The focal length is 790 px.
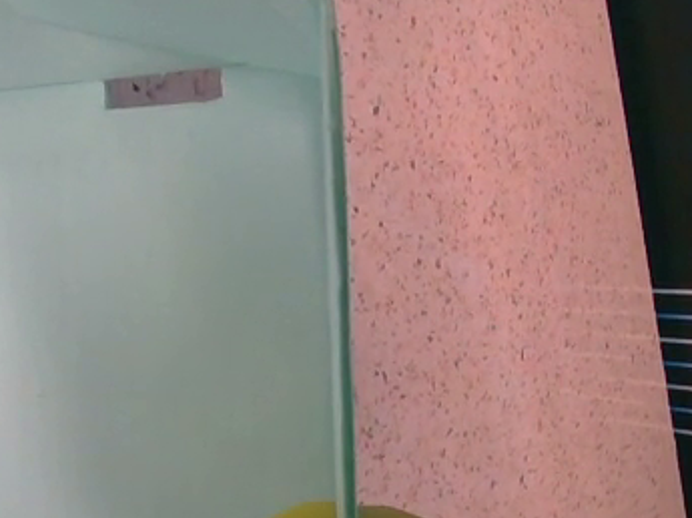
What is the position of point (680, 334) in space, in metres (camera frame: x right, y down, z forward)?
(0.222, 0.050, 0.521)

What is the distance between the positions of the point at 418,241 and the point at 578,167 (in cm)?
14.7

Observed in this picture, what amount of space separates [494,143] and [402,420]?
0.127 meters

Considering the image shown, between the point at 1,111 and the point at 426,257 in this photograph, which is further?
the point at 426,257

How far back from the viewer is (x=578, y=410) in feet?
1.348

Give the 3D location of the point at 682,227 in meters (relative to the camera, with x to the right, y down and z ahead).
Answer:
(0.211, -0.019, 0.491)

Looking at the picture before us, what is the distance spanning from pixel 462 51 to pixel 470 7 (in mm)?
21

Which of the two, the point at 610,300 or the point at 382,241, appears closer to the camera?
the point at 382,241

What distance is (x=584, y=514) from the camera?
420mm

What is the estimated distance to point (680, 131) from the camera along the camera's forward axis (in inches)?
18.35

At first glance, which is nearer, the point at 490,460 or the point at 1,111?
the point at 1,111

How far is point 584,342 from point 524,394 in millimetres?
69

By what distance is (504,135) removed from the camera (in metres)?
0.346

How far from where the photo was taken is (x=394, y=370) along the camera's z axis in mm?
289

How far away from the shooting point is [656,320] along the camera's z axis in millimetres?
526

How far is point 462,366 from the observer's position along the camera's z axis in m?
0.324

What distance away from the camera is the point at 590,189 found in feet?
1.367
